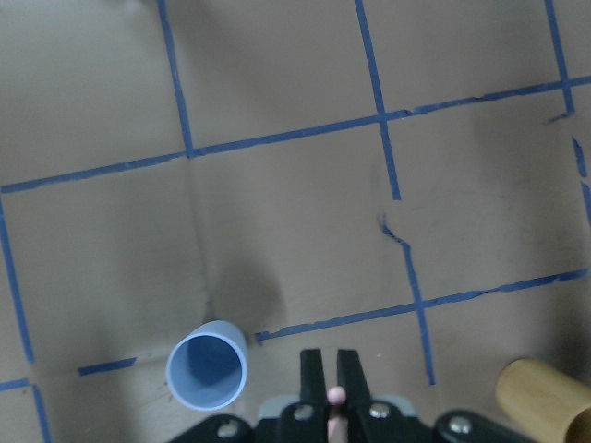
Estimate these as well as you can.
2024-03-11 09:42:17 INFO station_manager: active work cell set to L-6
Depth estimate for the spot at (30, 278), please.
20.6 inches
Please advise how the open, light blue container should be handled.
It should be grasped gently by its sides to avoid tipping or crushing it.
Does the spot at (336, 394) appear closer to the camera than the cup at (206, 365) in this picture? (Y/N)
Y
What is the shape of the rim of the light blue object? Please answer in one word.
Circular
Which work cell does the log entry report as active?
Work cell L-6
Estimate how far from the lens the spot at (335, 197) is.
20.7 inches
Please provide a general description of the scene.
The camera looks down on a pale surface marked with dark blue lines that form an uneven grid. A light blue cup and a tan, rounded object rest towards the lower part of the view. Part of a black gripper is visible at the bottom edge.
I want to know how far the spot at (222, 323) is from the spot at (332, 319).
5.3 inches
